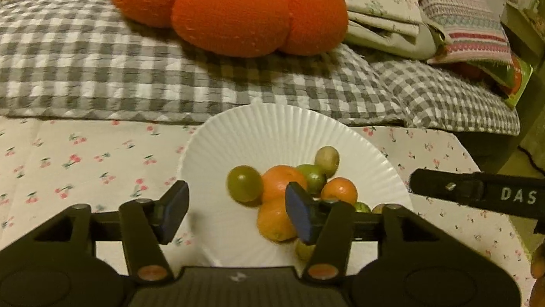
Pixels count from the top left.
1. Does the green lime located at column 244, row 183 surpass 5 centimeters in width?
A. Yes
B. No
B. No
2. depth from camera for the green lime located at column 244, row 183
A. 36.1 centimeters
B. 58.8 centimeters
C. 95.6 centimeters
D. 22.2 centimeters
D. 22.2 centimeters
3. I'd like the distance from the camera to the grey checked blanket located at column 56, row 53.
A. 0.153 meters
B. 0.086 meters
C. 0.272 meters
C. 0.272 meters
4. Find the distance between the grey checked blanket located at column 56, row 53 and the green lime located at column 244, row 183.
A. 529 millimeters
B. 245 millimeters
B. 245 millimeters
